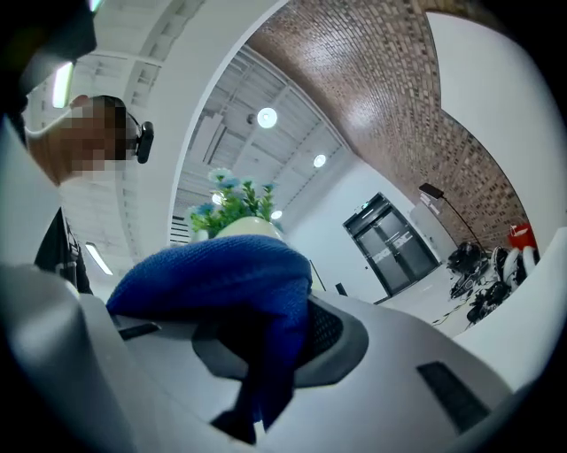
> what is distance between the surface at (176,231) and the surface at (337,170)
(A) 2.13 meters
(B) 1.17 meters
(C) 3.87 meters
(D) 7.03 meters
(D) 7.03 meters
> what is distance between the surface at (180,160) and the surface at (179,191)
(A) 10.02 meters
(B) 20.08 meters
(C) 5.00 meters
(C) 5.00 meters
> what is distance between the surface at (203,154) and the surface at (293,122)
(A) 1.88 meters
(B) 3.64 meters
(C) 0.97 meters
(B) 3.64 meters
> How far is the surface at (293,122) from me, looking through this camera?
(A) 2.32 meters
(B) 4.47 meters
(B) 4.47 meters
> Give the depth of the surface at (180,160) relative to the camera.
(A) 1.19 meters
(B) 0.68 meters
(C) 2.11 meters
(A) 1.19 meters
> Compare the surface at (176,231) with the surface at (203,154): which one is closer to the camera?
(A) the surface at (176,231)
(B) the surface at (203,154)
(A) the surface at (176,231)
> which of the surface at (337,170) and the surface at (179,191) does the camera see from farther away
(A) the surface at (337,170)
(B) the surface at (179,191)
(A) the surface at (337,170)
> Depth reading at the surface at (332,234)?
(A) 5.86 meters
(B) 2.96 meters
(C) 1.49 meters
(A) 5.86 meters
